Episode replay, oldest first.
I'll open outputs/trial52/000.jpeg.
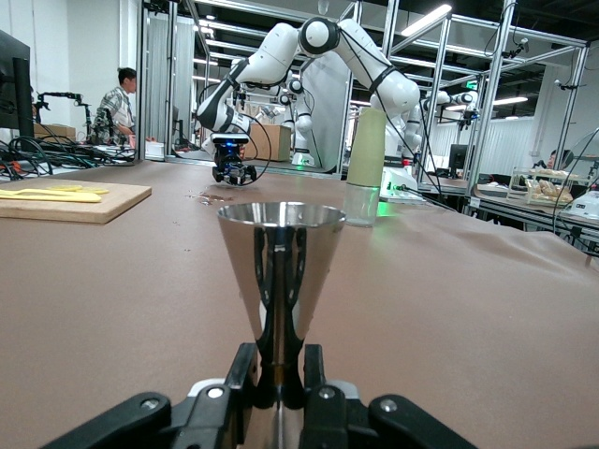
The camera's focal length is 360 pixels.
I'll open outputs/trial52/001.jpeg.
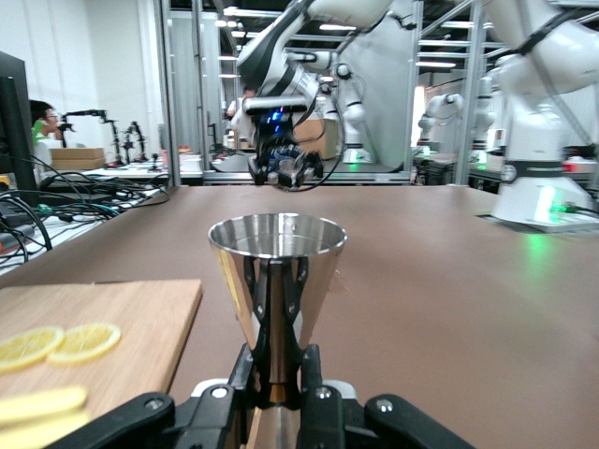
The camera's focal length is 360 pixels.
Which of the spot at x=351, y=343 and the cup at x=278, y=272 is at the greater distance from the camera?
The spot at x=351, y=343

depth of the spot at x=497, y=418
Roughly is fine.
267 mm

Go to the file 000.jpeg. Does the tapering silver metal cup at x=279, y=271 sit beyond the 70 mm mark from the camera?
Yes

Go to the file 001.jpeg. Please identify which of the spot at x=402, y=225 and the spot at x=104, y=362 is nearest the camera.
The spot at x=104, y=362

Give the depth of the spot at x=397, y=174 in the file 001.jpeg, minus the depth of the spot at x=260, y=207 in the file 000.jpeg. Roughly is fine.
1969 mm

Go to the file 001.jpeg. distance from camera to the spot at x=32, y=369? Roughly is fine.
281 mm

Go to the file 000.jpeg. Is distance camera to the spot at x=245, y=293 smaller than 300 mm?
Yes

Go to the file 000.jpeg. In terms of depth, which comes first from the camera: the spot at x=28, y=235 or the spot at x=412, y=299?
The spot at x=412, y=299

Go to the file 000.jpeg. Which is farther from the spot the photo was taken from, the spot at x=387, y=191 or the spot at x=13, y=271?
The spot at x=387, y=191

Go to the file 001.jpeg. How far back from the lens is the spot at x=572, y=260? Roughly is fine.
611 mm

